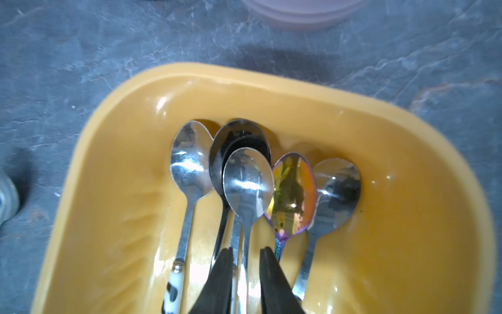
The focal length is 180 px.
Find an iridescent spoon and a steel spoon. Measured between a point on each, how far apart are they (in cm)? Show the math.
Iridescent spoon: at (290, 211), depth ≈ 11.0 cm
Steel spoon: at (337, 174), depth ≈ 10.9 cm
Gap across the image ≈ 3.6 cm
Depth gap = 11.0 − 10.9 = 0.1 cm
Total distance = √(gap across the image² + depth gap²) = √(3.6² + 0.1²) = 3.6 cm
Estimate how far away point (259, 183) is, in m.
0.11
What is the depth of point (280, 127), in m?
0.10
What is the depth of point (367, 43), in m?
0.13
